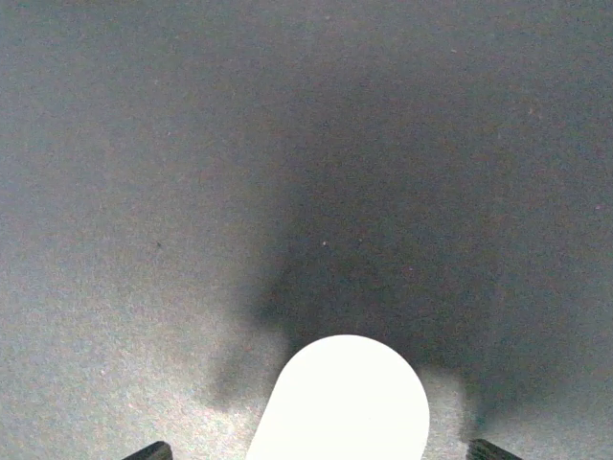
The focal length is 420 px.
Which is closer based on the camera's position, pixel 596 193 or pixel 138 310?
pixel 596 193

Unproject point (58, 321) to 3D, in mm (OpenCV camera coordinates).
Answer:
(-79, 29, 132)

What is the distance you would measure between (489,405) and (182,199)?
0.104 m

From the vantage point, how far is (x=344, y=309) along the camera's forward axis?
0.384 ft

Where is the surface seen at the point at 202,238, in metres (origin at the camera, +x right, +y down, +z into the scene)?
(-0.030, 0.002, 0.122)

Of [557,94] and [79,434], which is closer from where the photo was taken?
[557,94]

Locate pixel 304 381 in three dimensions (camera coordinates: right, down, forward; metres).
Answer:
(-0.001, 0.040, 0.110)

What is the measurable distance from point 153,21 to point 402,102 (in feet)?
0.244

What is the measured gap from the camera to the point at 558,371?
10.9 centimetres

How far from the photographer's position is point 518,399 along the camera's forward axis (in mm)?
112

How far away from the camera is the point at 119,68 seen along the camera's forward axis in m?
0.121

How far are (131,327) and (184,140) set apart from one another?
0.195 feet

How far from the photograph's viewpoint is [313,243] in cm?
11.7

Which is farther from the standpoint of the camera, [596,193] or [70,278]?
[70,278]

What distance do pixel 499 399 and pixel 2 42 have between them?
7.08 inches

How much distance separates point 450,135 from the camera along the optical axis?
0.109m

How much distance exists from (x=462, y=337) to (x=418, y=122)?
0.059m

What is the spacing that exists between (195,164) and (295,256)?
0.129ft

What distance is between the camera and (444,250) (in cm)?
11.1

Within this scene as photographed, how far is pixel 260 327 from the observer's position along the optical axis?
12.1 centimetres

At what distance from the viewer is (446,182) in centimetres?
11.0
